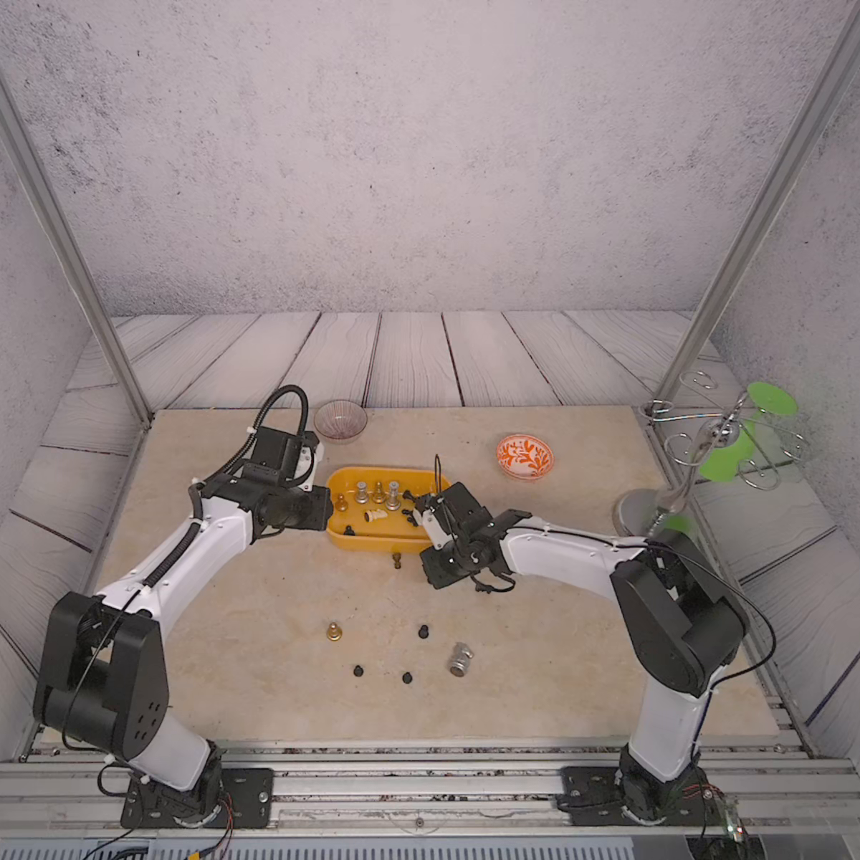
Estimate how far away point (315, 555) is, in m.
1.007
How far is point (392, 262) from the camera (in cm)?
100.6
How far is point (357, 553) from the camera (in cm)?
100.6
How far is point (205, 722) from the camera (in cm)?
81.9
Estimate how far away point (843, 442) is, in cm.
77.9
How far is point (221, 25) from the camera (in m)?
0.736
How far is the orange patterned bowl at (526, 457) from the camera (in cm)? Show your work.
Physical span ≈ 11.3 cm
Opposite edges: (497, 457), (554, 457)
Apparent span = 554 − 497 = 57 px
Focal length ≈ 540 px
Distance from the camera = focal length × physical span / apparent span = 540 × 11.3 / 57 = 107.1 cm
